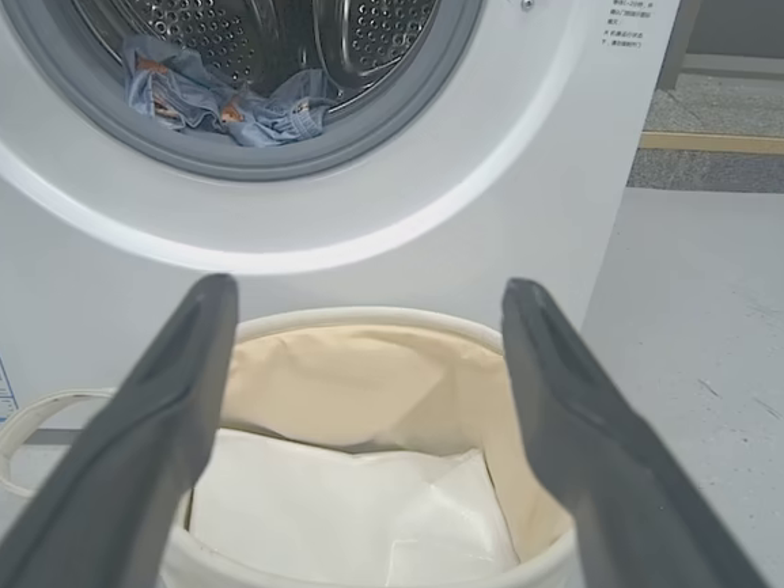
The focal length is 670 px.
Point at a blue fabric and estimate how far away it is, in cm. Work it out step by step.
Location: (180, 94)
Opposite edges: (128, 77), (324, 116)
Apparent size = sqrt((324 - 128)^2 + (116 - 77)^2) = 200 px
Actual size ≈ 16.5 cm
Distance from the camera = focal length * actual size / apparent size = 670 * 16.5 / 200 = 55.3 cm
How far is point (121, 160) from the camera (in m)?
0.538
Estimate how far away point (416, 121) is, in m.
0.530
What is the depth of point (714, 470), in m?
0.739
